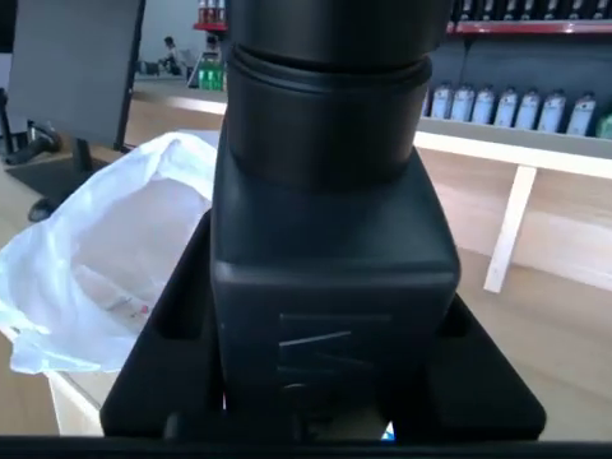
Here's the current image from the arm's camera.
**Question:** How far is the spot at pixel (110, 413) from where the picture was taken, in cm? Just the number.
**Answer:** 6.2

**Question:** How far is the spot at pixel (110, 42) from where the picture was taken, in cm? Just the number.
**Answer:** 61.7

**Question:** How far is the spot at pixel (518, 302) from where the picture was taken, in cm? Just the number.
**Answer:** 50.4

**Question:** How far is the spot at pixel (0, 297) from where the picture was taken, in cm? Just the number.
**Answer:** 29.3

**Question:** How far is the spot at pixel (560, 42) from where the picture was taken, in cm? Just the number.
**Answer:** 121.4

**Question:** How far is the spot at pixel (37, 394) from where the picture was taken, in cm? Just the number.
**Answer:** 111.9

